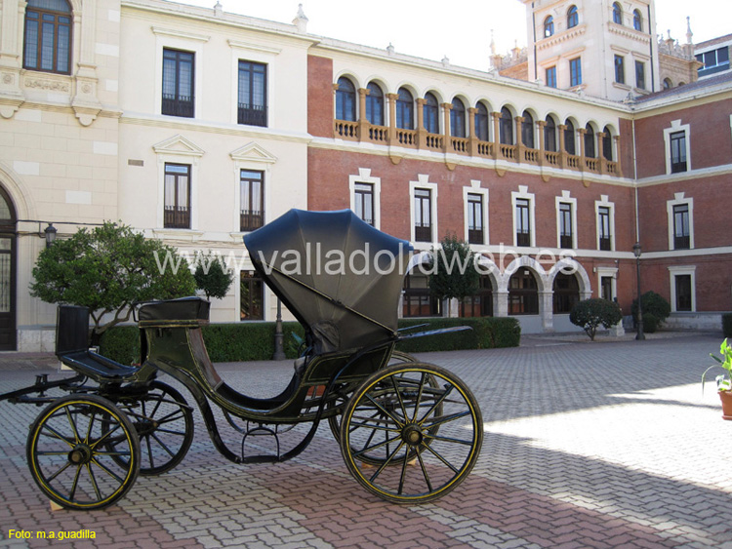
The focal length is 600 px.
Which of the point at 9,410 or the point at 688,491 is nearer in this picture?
the point at 688,491

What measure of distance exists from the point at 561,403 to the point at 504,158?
20.5 meters

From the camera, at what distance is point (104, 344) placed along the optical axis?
1573 cm

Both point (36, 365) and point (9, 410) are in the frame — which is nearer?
point (9, 410)

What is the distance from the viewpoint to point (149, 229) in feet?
66.2

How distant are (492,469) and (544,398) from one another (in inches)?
188

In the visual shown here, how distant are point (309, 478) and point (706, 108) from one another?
31749 millimetres

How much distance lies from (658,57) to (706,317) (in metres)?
18.2

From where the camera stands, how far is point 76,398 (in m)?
4.54

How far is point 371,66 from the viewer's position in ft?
81.4

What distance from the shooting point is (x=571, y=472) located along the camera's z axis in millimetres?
5488

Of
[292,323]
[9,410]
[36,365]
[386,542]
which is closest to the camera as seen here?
[386,542]

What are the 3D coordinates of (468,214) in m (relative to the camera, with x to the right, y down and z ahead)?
(4.64, -2.72, 27.08)

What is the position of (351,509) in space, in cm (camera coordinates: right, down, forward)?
(-11, 178, 455)

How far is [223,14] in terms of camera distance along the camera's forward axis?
848 inches

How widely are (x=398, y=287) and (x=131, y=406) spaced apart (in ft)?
8.76

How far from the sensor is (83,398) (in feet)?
14.9

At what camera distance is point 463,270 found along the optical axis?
71.4 ft

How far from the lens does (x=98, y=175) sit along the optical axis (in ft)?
63.0

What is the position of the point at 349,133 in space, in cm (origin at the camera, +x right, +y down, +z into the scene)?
(-65, -574, 2441)

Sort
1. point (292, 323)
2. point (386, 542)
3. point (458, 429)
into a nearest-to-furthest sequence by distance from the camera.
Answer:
point (386, 542) → point (458, 429) → point (292, 323)

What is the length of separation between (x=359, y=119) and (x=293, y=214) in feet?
65.7
